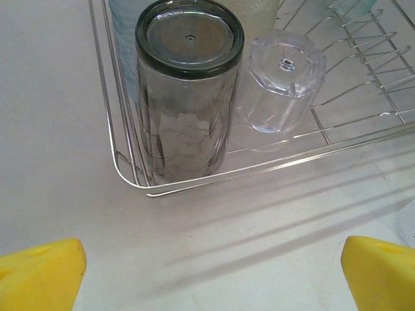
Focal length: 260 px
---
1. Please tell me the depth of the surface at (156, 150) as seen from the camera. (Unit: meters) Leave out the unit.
0.201
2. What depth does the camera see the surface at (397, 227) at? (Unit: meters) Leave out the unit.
0.280
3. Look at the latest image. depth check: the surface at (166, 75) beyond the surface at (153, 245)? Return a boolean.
False
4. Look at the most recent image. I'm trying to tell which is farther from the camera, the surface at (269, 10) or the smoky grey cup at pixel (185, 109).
surface at (269, 10)
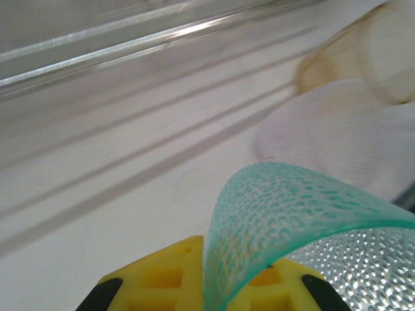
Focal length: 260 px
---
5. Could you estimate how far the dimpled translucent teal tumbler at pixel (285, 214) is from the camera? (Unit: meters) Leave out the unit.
0.064
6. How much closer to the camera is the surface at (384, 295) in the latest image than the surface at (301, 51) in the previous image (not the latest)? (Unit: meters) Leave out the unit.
0.116
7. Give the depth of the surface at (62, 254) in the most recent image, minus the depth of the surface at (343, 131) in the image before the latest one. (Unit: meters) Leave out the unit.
-0.151
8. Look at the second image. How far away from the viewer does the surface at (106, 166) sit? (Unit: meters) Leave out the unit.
0.181
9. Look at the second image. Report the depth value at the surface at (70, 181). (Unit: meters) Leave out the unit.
0.172
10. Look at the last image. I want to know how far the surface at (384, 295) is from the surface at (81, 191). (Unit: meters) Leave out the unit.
0.175
